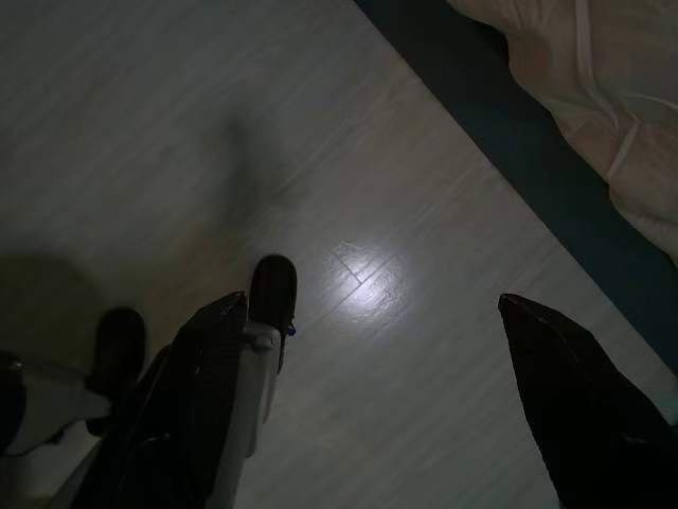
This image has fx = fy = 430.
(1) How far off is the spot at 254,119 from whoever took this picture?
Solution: The camera is 639 mm from the spot at 254,119.
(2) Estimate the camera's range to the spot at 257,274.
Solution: 656 mm.
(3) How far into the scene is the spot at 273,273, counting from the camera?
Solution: 649 mm or so.
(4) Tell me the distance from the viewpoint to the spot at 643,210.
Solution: Around 407 mm.
